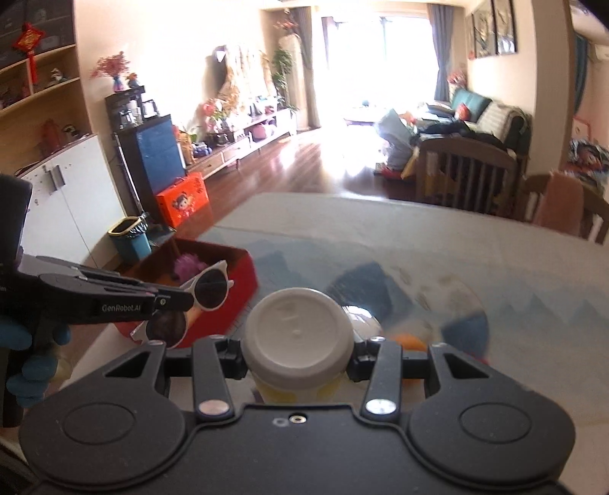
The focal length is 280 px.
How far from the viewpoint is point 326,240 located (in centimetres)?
51.4

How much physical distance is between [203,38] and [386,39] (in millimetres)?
2865

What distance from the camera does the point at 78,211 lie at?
1447 millimetres

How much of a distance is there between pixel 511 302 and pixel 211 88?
345.1 centimetres

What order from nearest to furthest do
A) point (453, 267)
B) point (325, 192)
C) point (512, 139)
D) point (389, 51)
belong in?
point (453, 267) → point (512, 139) → point (325, 192) → point (389, 51)

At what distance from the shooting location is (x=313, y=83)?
3977mm

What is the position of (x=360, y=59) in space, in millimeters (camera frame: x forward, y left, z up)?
(3715, -1015, 3322)

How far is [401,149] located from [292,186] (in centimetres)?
107.4

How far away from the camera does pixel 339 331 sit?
10.0cm

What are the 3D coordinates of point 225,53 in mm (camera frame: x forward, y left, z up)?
(2680, 890, 2532)

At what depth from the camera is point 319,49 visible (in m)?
3.717

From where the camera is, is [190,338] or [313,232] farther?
[313,232]

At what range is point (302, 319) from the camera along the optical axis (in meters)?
0.104

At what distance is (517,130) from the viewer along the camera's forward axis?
1353 millimetres

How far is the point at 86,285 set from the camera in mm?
140

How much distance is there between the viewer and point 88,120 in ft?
4.580

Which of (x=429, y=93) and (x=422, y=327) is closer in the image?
(x=422, y=327)

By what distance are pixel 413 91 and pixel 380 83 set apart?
551mm

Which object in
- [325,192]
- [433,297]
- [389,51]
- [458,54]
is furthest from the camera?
[389,51]

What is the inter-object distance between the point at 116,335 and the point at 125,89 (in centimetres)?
235.4

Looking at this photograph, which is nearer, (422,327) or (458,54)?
(422,327)

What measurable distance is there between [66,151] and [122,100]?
2.492 ft

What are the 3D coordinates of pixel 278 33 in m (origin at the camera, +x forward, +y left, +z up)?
(3.516, 0.332, 3.714)
